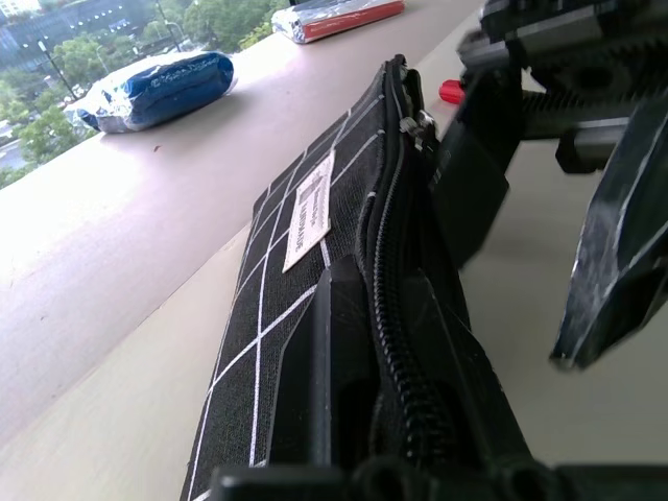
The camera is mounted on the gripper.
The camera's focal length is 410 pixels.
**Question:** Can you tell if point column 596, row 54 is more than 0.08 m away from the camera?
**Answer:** yes

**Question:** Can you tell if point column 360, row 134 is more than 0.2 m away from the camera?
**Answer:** no

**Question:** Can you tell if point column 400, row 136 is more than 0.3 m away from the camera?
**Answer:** no

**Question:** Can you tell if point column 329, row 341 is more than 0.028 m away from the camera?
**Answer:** yes

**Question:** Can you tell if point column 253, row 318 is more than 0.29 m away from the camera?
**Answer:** no

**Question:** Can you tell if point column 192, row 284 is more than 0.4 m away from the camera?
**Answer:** no

